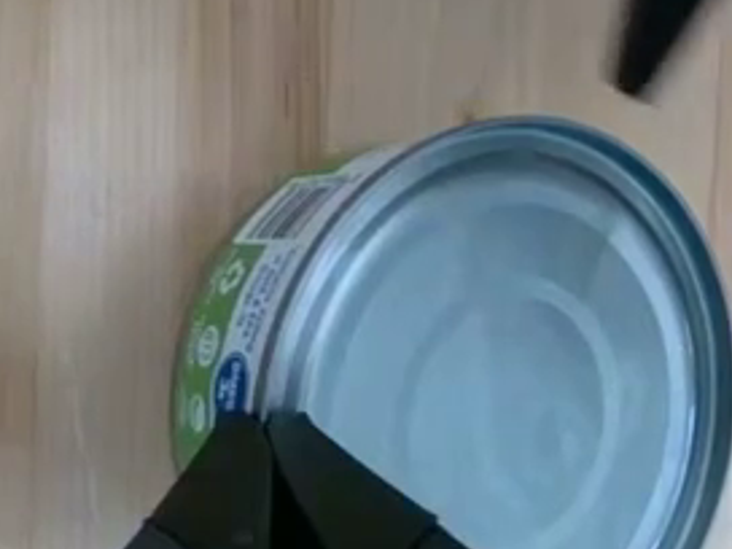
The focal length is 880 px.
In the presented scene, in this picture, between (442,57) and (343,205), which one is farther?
(442,57)

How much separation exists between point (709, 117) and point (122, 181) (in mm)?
123

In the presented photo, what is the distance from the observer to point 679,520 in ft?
0.489

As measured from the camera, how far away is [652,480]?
14.7 centimetres

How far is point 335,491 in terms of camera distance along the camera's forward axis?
0.081m

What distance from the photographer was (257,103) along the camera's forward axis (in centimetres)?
13.8

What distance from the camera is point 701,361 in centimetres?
15.0

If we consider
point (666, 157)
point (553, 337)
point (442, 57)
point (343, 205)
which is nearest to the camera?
point (343, 205)

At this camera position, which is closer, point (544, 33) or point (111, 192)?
point (111, 192)

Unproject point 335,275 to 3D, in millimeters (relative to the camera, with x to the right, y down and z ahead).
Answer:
(-4, 0, 115)

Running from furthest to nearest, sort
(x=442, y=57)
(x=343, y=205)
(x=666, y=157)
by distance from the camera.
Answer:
(x=666, y=157) → (x=442, y=57) → (x=343, y=205)

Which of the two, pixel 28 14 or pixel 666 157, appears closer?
pixel 28 14

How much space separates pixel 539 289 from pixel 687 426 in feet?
0.120

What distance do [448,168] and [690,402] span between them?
2.30 inches

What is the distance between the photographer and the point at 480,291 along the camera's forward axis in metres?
0.129

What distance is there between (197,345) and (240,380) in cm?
1.6

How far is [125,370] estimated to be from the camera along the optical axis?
0.128 meters

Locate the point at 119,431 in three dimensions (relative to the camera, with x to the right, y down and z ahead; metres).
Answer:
(-0.037, 0.024, 0.127)

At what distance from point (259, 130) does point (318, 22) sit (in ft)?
0.067

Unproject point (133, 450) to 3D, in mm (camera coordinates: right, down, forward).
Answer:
(-35, 27, 129)

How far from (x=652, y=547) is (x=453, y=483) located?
0.039 m

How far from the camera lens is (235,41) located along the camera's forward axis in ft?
0.445

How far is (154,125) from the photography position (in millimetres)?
129
